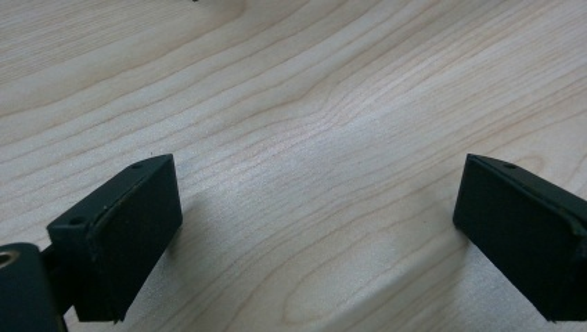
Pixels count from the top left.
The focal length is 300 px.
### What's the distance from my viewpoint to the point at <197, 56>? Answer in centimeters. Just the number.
12.1

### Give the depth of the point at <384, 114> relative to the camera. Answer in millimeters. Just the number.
113

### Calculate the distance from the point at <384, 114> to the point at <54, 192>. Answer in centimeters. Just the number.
11.7

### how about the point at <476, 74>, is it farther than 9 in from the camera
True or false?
False

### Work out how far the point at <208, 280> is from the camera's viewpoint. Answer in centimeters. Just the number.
8.7

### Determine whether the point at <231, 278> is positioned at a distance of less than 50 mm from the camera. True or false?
False

